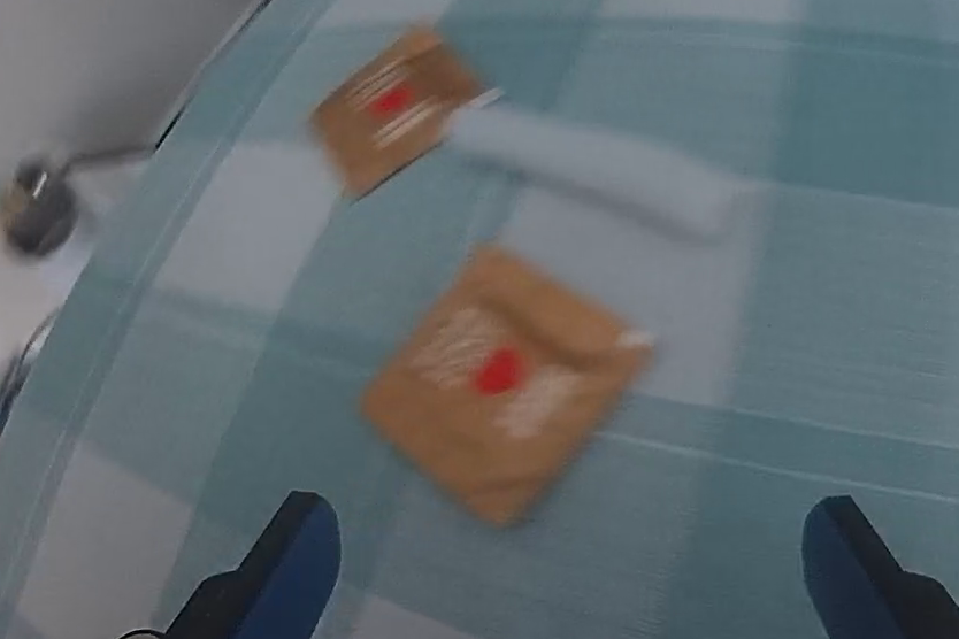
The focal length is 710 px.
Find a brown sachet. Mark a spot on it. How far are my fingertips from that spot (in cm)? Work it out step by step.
Where the fingertips would meet: pixel (579, 509), depth ≈ 12.9 cm
Brown sachet: pixel (513, 367), depth ≈ 19.1 cm
Forward = object depth − fingertip depth = 19.1 − 12.9 = 6.2 cm
Right of the fingertips ≈ -1.7 cm
Down from the fingertips ≈ -2.2 cm
Straight-line distance = √(forward² + right² + down²) = √(6.2² + (-1.7)² + (-2.2)²) = 6.8 cm
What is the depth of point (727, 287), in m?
0.19
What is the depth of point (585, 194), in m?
0.22
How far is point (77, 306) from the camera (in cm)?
26.2
